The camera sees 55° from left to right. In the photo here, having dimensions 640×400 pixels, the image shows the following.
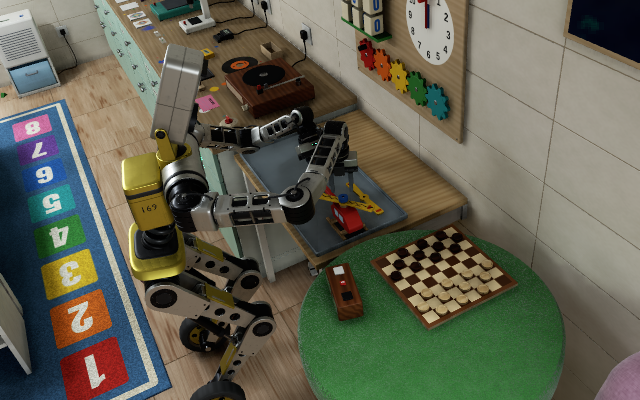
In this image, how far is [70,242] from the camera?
3241 millimetres

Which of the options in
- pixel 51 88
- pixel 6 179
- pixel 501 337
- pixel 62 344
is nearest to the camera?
pixel 501 337

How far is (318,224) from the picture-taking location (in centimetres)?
202.9

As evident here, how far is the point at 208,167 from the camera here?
2625 mm

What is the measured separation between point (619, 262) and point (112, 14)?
3.400 meters

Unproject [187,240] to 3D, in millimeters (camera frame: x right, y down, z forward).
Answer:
(-474, 145, 2187)

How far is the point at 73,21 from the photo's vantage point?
482.7 centimetres

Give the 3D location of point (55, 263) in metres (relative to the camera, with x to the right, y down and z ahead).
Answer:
(-1.350, 0.324, 3.123)

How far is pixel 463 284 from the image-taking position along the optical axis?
1.698 meters

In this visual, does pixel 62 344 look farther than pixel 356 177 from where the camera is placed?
Yes

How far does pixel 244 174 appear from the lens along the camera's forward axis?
2464 mm

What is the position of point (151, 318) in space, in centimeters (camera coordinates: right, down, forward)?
(-76.1, 53.5, 276.3)

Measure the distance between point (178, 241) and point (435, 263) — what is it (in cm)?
81.8

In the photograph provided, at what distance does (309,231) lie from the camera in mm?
2006

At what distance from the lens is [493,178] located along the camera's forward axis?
6.186ft

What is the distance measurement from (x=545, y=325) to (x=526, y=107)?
57.3 cm

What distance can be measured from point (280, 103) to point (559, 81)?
1.275 metres

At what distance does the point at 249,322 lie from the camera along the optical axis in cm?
210.0

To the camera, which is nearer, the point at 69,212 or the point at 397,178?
the point at 397,178

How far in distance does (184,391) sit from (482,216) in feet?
4.450

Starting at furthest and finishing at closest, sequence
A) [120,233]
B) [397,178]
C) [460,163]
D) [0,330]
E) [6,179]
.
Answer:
1. [6,179]
2. [120,233]
3. [0,330]
4. [397,178]
5. [460,163]

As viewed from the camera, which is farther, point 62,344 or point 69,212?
point 69,212

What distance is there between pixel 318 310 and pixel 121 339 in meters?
1.337
